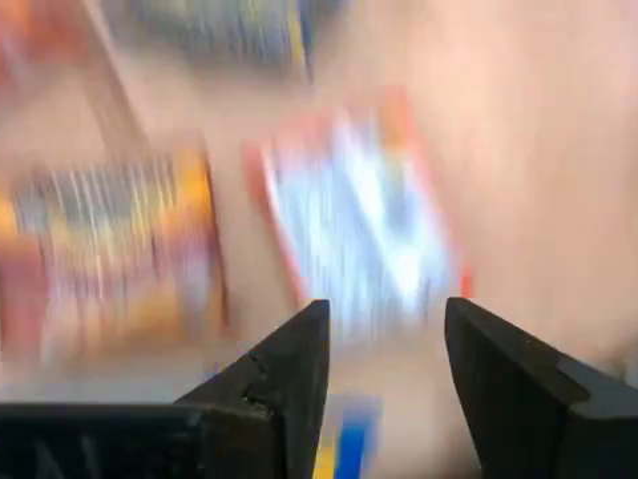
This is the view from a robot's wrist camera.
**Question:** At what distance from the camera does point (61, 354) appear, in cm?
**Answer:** Approximately 24.6 centimetres

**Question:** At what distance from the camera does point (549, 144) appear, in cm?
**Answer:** Approximately 32.6 centimetres

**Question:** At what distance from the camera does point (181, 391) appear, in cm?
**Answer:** Approximately 23.2 centimetres

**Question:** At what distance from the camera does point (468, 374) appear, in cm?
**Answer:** Approximately 8.8 centimetres

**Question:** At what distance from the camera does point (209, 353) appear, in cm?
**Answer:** Approximately 26.9 centimetres

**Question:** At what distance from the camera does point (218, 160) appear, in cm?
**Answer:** Approximately 30.0 centimetres

